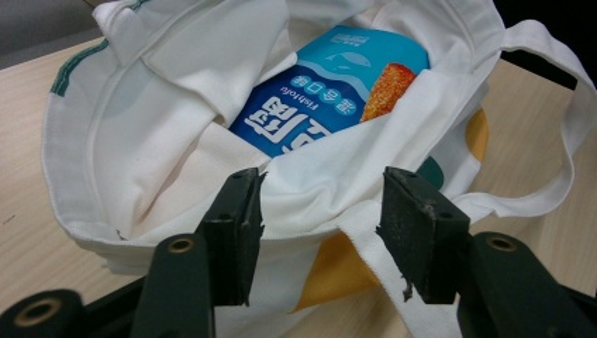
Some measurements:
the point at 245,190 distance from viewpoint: 8.5 cm
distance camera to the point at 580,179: 34.2 cm
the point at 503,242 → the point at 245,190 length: 6.3 cm
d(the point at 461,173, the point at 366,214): 14.9 cm
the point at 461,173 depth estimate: 24.6 cm
